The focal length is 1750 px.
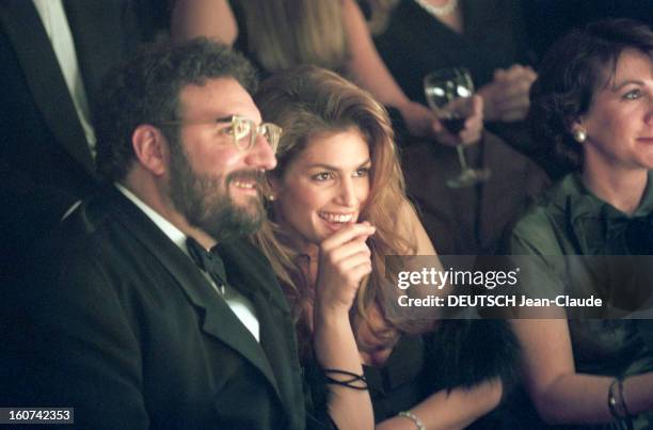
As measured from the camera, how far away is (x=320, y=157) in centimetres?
433

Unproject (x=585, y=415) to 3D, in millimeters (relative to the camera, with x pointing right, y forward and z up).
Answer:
(670, 4531, -519)

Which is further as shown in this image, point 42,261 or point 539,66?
point 539,66

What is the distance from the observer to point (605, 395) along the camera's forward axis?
4.53 meters

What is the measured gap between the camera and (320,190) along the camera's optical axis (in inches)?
171

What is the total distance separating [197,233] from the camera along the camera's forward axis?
4.14 metres

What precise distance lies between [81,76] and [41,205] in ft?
1.11

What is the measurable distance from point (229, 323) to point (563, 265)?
1040 mm

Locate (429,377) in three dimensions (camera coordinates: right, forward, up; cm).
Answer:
(27, 452, -42)

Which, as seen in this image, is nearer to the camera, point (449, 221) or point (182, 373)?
point (182, 373)

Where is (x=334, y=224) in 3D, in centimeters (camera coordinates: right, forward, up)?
(2, 434, -2)

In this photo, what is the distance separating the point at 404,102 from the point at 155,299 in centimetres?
105

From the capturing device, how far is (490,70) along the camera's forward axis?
190 inches

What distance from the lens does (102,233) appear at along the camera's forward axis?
393 cm

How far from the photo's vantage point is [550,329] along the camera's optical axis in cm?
457

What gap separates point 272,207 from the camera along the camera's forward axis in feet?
14.3

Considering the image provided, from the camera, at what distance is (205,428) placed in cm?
395

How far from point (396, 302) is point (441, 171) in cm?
37

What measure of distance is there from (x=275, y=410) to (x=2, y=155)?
3.14 feet

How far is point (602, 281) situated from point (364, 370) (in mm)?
713

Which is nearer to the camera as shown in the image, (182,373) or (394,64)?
(182,373)
